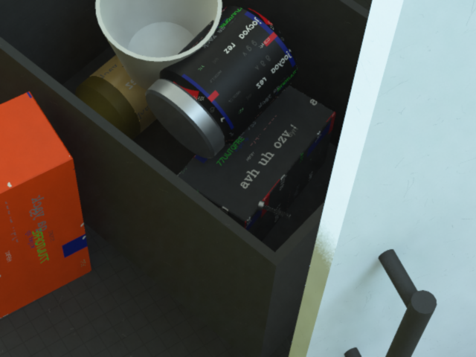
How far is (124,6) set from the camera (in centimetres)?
79.5

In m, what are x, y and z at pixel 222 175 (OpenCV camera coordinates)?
(-0.012, -0.002, 0.772)

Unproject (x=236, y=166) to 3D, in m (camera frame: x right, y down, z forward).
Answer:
(-0.001, -0.009, 0.776)

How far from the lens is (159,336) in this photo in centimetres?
78.4

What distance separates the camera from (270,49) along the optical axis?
74.2 centimetres

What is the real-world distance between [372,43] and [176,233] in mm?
399

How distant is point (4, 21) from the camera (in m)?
0.777

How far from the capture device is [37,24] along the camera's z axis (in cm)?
81.3

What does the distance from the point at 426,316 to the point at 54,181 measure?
0.319 m

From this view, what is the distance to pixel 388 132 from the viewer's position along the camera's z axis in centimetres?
36.3

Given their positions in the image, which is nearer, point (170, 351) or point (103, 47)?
point (170, 351)

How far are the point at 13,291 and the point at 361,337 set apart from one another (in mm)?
319

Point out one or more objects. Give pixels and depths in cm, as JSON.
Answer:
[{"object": "jar", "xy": [223, 82], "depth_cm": 73.0}]

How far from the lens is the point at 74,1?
834mm

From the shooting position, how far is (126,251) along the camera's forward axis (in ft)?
2.652

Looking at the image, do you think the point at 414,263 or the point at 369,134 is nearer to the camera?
the point at 369,134

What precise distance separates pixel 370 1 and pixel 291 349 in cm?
49.8

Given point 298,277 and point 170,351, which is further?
point 170,351
